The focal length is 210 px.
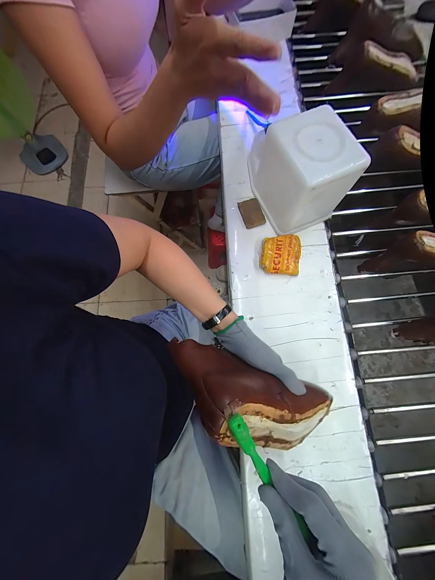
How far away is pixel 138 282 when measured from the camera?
1.268 m

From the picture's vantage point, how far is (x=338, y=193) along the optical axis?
402 millimetres

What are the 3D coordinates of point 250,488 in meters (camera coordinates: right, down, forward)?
(0.058, 0.351, 0.372)

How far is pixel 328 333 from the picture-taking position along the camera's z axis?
0.441 m

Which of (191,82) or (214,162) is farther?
(214,162)

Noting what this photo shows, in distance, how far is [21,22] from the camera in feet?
0.941

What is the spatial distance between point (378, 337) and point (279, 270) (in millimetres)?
419

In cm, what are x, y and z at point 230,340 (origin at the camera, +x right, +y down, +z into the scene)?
(1.9, 7.6, 31.8)

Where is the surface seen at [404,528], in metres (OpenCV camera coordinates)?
(0.351, 0.448, 0.397)

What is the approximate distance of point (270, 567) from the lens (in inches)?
13.56

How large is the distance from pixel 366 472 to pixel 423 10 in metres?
1.398

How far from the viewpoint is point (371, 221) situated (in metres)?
0.570

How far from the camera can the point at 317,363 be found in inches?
16.84

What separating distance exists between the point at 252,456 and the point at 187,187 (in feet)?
2.422

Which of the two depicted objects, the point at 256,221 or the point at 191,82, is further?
the point at 256,221

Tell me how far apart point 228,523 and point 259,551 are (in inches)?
3.02

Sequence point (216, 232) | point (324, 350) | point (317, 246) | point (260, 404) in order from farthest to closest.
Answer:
point (216, 232), point (317, 246), point (324, 350), point (260, 404)

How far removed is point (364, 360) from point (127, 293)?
1.192 metres

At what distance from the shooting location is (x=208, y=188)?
52.05 inches

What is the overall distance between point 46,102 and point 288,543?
260.6 cm

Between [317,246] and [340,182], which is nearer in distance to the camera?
[340,182]

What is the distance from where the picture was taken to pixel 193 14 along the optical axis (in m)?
0.204

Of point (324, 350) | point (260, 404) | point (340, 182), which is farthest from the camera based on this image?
point (324, 350)
